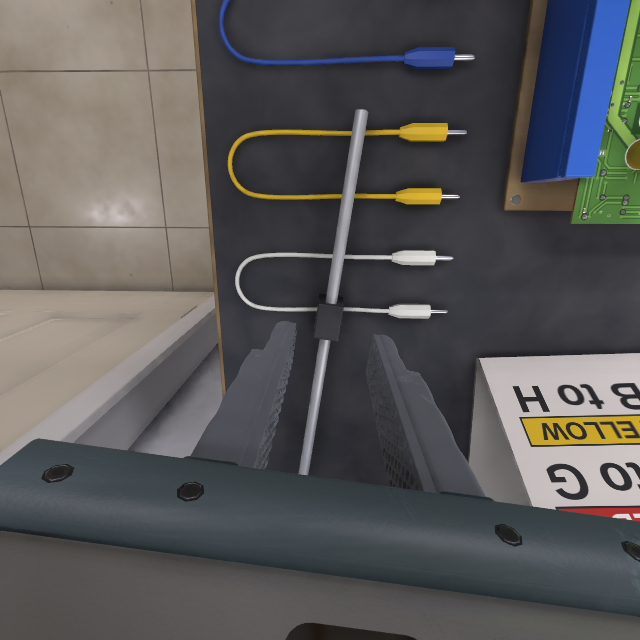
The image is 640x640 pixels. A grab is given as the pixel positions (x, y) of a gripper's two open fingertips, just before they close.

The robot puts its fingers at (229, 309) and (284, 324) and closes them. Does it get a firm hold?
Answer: No

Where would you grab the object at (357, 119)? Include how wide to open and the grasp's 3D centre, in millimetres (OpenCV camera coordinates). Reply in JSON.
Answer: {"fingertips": [[302, 309], [355, 315]], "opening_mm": 40, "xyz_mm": [6, -6, 279]}

